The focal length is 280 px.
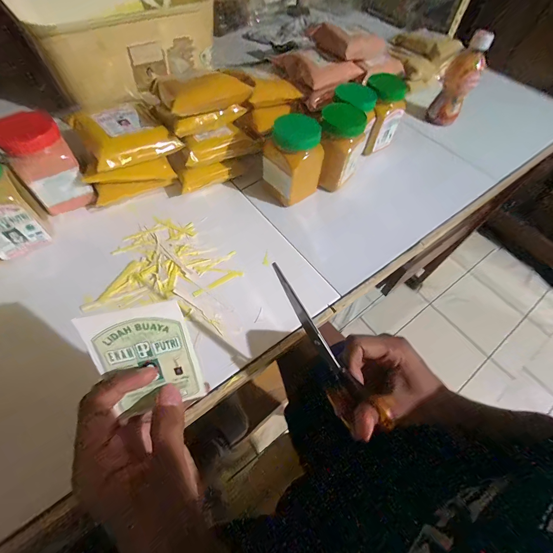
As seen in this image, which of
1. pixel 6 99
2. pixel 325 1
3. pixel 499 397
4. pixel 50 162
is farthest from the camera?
pixel 499 397

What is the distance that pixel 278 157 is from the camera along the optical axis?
0.382 meters

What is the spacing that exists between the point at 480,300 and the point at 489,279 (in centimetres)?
11.6

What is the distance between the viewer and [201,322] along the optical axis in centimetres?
32.3

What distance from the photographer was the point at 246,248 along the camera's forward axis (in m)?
0.387

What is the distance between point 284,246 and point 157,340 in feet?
0.789

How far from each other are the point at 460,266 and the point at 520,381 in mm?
533

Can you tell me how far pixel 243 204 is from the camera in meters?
0.435

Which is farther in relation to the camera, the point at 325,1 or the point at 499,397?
the point at 499,397

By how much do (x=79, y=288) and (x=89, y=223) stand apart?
0.092m

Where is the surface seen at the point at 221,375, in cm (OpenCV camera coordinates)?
(-5.8, 10.4, 29.5)

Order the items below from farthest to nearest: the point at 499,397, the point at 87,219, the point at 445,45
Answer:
the point at 499,397 → the point at 445,45 → the point at 87,219

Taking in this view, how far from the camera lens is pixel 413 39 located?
2.083ft

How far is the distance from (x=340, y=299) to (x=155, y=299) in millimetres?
225

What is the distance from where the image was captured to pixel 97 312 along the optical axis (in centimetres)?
32.0

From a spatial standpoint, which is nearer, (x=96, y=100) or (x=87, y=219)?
(x=87, y=219)

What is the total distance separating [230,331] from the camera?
0.321m

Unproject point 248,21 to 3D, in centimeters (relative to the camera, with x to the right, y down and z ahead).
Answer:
(-7.5, -69.1, 76.4)

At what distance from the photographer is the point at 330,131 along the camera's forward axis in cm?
39.9

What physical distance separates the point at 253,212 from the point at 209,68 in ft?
1.090

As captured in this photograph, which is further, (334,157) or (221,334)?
(334,157)

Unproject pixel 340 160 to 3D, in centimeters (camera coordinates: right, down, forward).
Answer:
(9.7, -17.4, 42.5)

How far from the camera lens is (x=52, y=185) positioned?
1.180 feet
